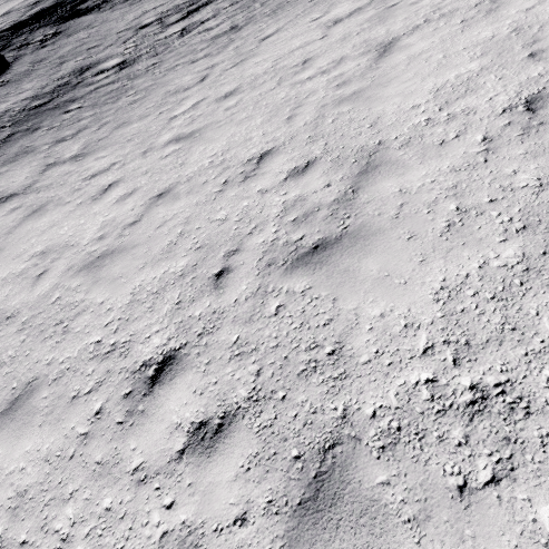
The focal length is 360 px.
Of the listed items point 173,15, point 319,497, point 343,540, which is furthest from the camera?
point 173,15

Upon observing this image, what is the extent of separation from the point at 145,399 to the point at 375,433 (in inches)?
96.8

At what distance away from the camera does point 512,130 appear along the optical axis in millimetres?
4648

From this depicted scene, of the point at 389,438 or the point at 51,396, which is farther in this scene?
the point at 51,396

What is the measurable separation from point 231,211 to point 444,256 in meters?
3.33

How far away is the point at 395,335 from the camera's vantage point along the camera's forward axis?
11.6 feet

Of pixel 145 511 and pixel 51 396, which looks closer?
pixel 145 511

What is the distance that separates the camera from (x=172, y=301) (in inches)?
193

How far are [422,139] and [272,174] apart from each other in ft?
7.91

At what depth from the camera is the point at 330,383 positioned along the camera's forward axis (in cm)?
348

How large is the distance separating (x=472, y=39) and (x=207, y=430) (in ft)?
25.9

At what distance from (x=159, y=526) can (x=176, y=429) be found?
2.54ft

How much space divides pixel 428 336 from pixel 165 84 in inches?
510

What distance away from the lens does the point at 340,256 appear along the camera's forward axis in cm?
442

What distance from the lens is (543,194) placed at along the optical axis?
390 cm

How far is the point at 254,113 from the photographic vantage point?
8149 mm

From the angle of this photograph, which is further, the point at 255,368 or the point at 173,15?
the point at 173,15

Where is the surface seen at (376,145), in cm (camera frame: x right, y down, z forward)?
(162, -208, 563)

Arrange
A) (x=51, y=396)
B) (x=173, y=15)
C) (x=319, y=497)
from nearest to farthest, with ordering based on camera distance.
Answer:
(x=319, y=497) < (x=51, y=396) < (x=173, y=15)

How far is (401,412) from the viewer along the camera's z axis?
3105mm

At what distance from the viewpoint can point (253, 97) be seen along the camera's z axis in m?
8.77

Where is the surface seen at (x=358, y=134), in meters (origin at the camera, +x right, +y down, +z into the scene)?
(1.42, -2.42, 6.02)

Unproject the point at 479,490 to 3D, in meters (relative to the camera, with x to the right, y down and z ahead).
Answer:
(1.38, 1.45, 2.63)
